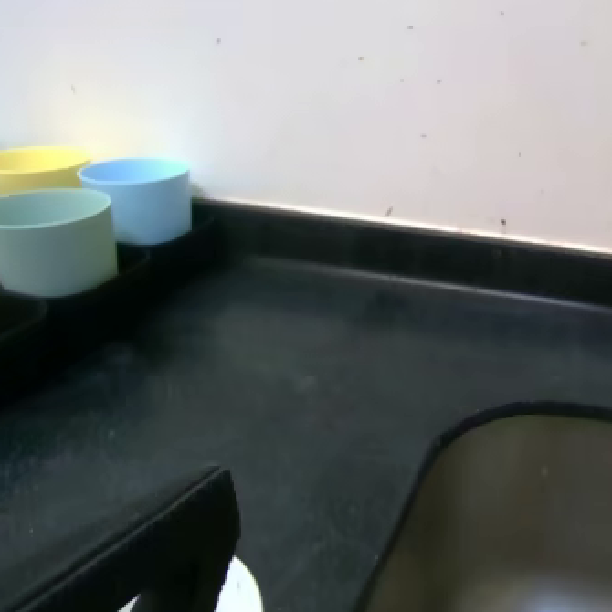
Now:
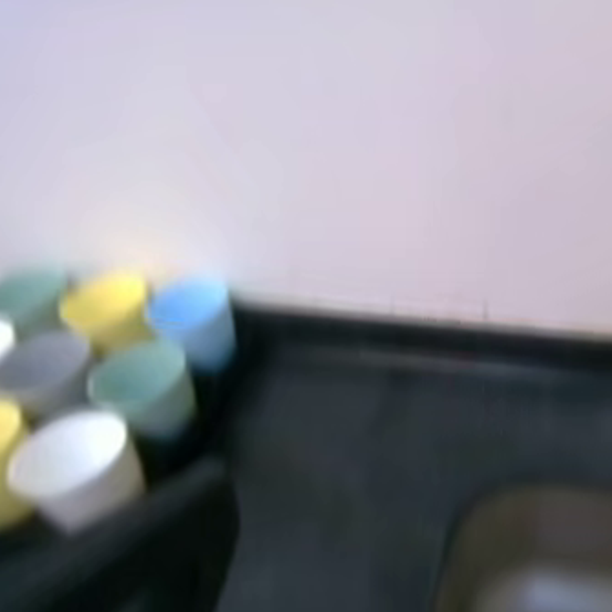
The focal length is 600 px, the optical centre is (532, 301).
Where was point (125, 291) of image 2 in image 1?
[62, 155]
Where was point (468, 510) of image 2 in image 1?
[462, 428]
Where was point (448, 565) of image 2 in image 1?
[425, 487]
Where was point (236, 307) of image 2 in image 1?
[198, 201]
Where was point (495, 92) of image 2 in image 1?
out of view
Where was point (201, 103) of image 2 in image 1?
out of view
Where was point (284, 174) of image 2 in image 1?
[282, 7]
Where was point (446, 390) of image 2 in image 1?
[445, 312]
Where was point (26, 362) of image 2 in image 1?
out of view
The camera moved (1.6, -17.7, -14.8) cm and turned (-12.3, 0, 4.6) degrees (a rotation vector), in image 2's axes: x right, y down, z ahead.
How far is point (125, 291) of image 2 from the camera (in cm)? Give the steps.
Match in image 1: (62, 155)
Lens distortion: small
With the camera's turn undone = (62, 155) rotated by (12.3, 0, -4.6) degrees = (11, 52)
Parallax in y = 52 − 291 = -239 px
Pixels from centre = 52 − 301 = -249 px
Depth = (focal length × move down − pixels from centre × move ahead) ÷ parallax = (600 × (-17.7) − (-249) × (-14.8)) ÷ (-239) = (-10620 − 3685.2) ÷ (-239) = -14305.2 ÷ (-239) = 59.9 cm
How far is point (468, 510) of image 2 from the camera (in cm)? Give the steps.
Match in image 1: (462, 428)
Lens distortion: small
With the camera's turn undone = (462, 428) rotated by (12.3, 0, -4.6) degrees = (469, 303)
Parallax in y = 303 − 510 = -207 px
Pixels from centre = 303 − 301 = 2 px
Depth = (focal length × move down − pixels from centre × move ahead) ÷ parallax = (600 × (-17.7) − 2 × (-14.8)) ÷ (-207) = (-10620 − (-29.6)) ÷ (-207) = -10590.4 ÷ (-207) = 51.2 cm
